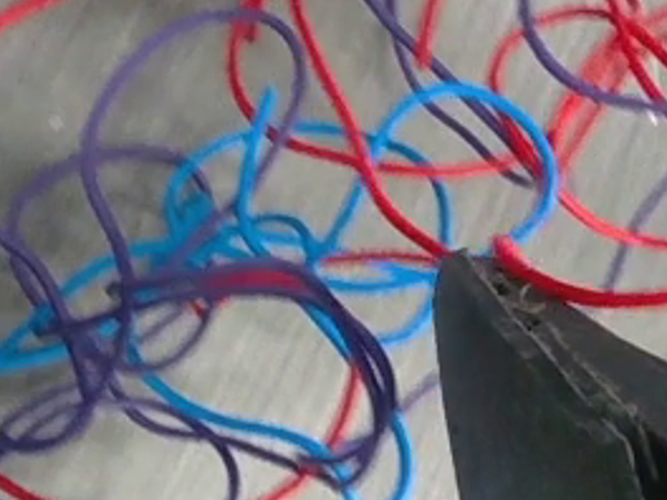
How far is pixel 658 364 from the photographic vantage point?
106 millimetres

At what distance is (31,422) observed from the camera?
0.179 m

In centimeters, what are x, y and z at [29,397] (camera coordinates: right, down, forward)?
(-5.0, 2.4, 17.8)

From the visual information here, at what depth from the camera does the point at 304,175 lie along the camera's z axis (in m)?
0.209

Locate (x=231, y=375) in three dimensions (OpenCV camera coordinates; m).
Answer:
(-0.019, 0.023, 0.205)

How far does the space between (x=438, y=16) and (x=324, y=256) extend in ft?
0.186

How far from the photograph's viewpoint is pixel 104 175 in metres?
0.181

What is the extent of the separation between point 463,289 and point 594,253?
0.480ft

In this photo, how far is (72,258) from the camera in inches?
7.07

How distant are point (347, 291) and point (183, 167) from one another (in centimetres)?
4.8

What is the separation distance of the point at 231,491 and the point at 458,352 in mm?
84

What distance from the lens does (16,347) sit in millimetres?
175

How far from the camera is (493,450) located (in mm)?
123

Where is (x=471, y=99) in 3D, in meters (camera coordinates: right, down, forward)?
(0.028, -0.032, 0.229)

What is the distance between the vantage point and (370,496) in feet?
0.763

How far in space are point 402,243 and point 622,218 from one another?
7.6 cm

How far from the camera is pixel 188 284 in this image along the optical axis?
0.188m
